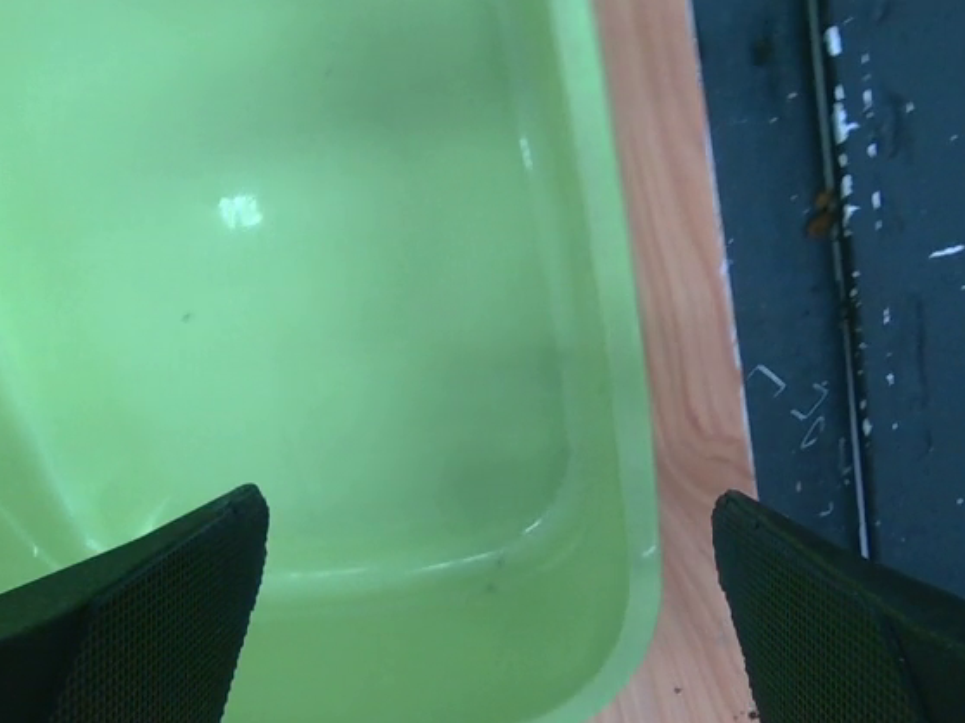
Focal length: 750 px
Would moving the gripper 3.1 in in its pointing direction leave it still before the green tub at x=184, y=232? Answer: Yes
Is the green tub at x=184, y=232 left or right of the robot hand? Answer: Left
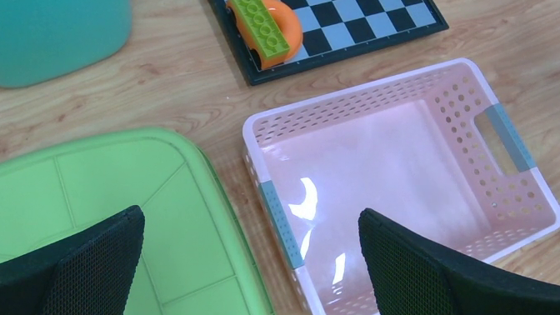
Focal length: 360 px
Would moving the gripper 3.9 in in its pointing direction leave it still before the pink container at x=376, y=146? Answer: Yes
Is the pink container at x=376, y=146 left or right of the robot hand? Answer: Right
